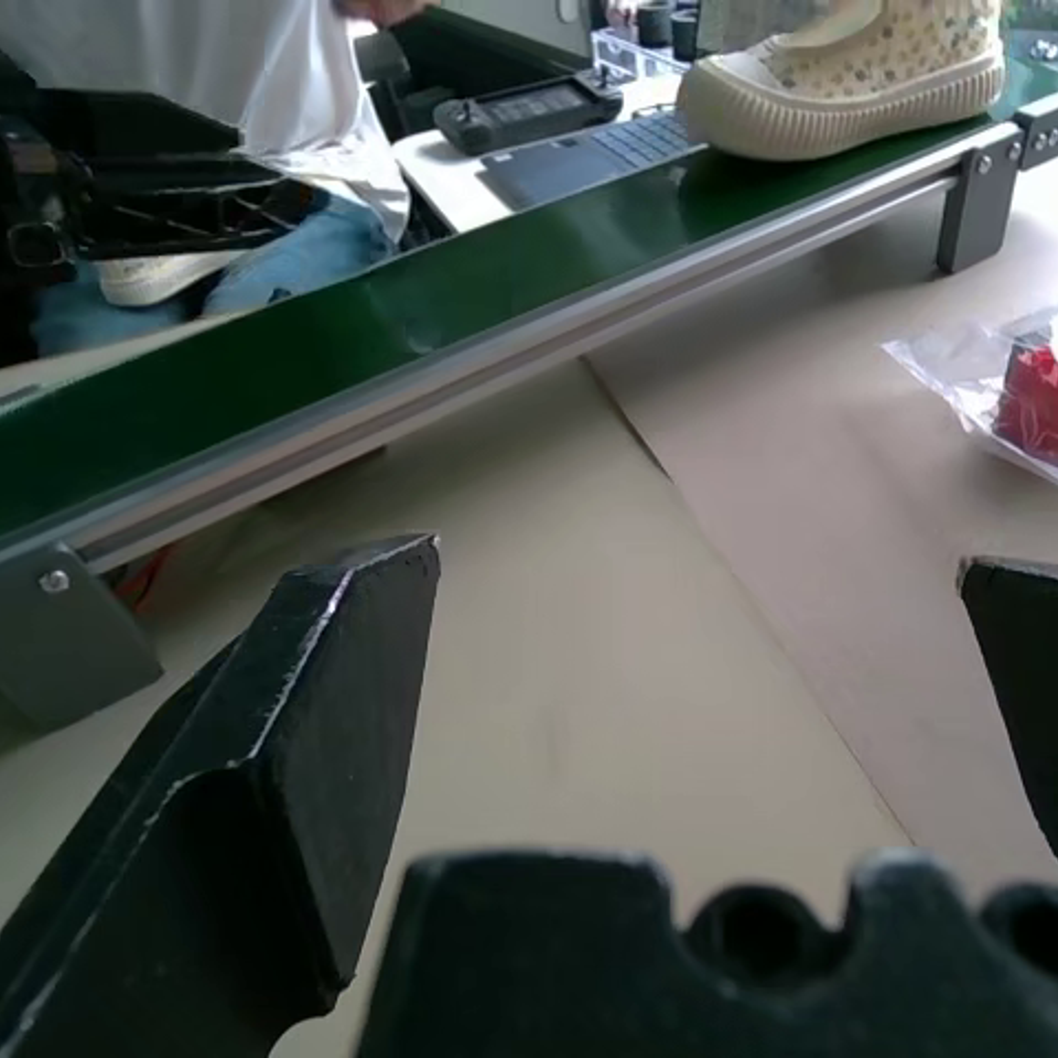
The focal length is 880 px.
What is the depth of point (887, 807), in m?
0.243
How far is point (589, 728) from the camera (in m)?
0.271
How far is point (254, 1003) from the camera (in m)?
0.062
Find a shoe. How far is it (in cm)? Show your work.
Pixel: (884, 67)
Opposite edges: (685, 119), (998, 33)
Size in pixels = sqrt((998 - 685)^2 + (119 - 33)^2) = 325 px
Physical size: about 16.2 cm
Distance from the camera = focal length * physical size / size in pixels = 880 * 16.2 / 325 = 43.9 cm
